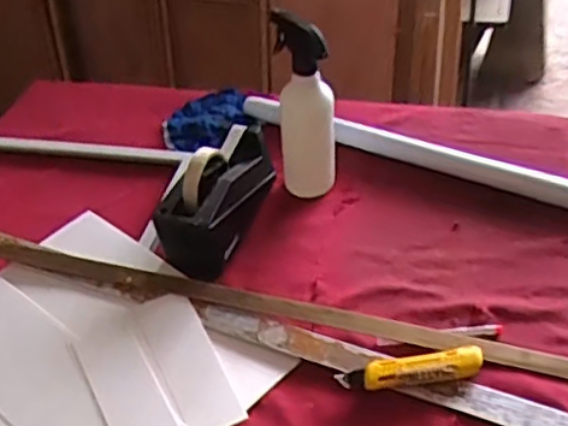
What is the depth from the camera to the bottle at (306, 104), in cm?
91.3
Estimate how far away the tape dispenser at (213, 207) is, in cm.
90.7
